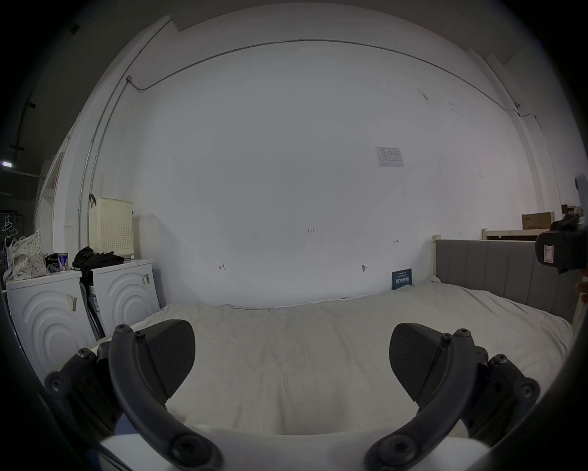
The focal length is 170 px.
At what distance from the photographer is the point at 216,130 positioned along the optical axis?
1169 mm

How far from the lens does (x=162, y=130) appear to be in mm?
1189

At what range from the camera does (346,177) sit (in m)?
1.13

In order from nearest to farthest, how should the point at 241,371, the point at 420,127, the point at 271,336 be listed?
the point at 241,371, the point at 271,336, the point at 420,127

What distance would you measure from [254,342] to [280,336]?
11.7cm

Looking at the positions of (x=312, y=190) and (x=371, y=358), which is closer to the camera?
(x=371, y=358)

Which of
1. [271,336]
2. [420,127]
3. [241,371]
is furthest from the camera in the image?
[420,127]

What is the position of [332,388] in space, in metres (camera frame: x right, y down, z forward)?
(0.103, 0.415, 0.351)

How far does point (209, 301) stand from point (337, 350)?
101.5cm

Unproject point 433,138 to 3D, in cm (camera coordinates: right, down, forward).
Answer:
(128.1, -89.8, 109.9)

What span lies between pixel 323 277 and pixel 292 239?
0.32m

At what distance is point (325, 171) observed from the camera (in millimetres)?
1140

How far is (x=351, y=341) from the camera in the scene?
22.55 inches

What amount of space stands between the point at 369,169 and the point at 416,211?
1.589ft

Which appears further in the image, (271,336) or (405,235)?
(405,235)

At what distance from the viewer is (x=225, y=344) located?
59.3 cm

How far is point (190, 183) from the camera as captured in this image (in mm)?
1175

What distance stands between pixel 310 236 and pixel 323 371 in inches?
32.39

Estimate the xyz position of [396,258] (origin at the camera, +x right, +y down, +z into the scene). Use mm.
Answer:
(735, 158, 1114)

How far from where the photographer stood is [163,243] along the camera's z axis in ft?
3.88

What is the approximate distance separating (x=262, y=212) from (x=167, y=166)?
1.00 meters

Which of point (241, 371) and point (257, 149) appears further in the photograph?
point (257, 149)

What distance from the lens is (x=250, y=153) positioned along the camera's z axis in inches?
45.64
